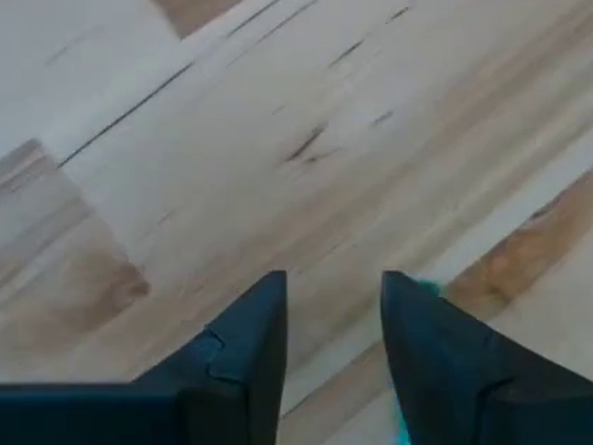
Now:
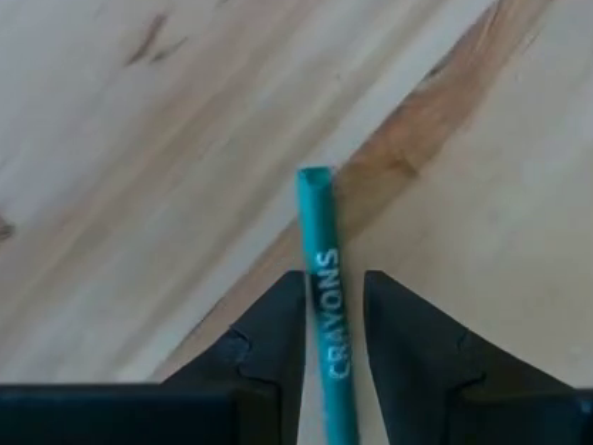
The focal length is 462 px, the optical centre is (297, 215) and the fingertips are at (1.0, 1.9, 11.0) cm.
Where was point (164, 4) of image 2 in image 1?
[327, 117]
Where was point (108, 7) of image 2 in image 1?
[280, 111]
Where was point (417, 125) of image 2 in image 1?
[516, 259]
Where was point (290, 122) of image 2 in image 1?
[409, 238]
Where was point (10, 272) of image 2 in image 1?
[136, 326]
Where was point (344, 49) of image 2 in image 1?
[467, 182]
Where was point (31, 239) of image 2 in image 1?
[164, 299]
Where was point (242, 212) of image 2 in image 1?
[352, 310]
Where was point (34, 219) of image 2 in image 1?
[170, 282]
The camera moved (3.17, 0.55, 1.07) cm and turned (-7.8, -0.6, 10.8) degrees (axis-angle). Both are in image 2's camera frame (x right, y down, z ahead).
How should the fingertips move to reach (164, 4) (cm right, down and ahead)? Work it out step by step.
Same point in image 1: (327, 117)
Lens distortion: small
Corrected for the turn = (327, 117) rotated by (7.8, 0.6, -10.8) degrees = (307, 45)
Parallax in x = 307 - 164 = 143 px
Pixels from centre = 307 - 297 = 10 px
Depth = (focal length * move right - pixels from centre * move ahead) / parallax = (462 * 3.17 - 10 * 1.07) / 143 = (1464.54 - 10.7) / 143 = 1453.84 / 143 = 10.2 cm
Right of the camera = (x - centre x) * depth / focal length = (164 - 297) * 10.2 / 462 = -2.9 cm
Down from the camera = (y - centre y) * depth / focal length = (4 - 215) * 10.2 / 462 = -4.7 cm
Offset = (right, down, depth) - fingertips = (-2.9, -4.7, 10.2) - (1.0, 1.9, 11.0) = (-3.9, -6.6, -0.8) cm
Would the fingertips close on that exact spot? no
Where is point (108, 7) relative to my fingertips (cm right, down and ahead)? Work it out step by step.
Same point in image 1: (280, 111)
Lens distortion: small
Corrected for the turn = (280, 111) rotated by (7.8, 0.6, -10.8) degrees = (258, 48)
Parallax in x = 258 - 108 = 150 px
Pixels from centre = 258 - 297 = -39 px
Depth = (focal length * move right - pixels from centre * move ahead) / parallax = (462 * 3.17 - (-39) * 1.07) / 150 = (1464.54 - (-41.73)) / 150 = 1506.27 / 150 = 10.0 cm
Right of the camera = (x - centre x) * depth / focal length = (108 - 297) * 10.0 / 462 = -4.1 cm
Down from the camera = (y - centre y) * depth / focal length = (7 - 215) * 10.0 / 462 = -4.5 cm
Offset = (right, down, depth) - fingertips = (-4.1, -4.5, 10.0) - (1.0, 1.9, 11.0) = (-5.1, -6.4, -1.0) cm
Would the fingertips close on that exact spot? no
